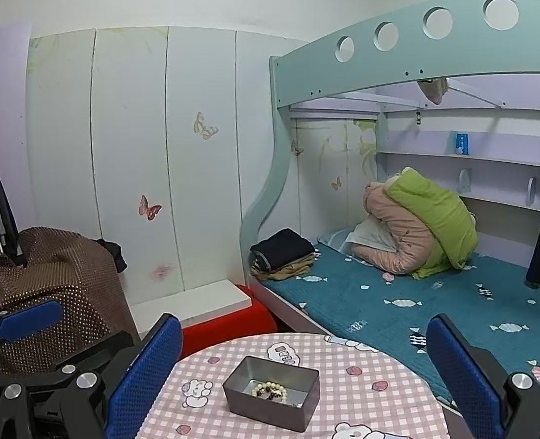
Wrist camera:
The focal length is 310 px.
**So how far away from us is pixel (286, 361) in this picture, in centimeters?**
About 59.6 cm.

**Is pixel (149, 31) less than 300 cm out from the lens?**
Yes.

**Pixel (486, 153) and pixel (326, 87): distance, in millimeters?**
About 1041 mm.

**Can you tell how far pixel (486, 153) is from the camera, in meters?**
About 1.444 m.

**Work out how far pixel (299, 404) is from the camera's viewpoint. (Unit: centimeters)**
About 46.5 cm.

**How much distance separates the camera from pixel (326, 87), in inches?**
About 51.2 in.

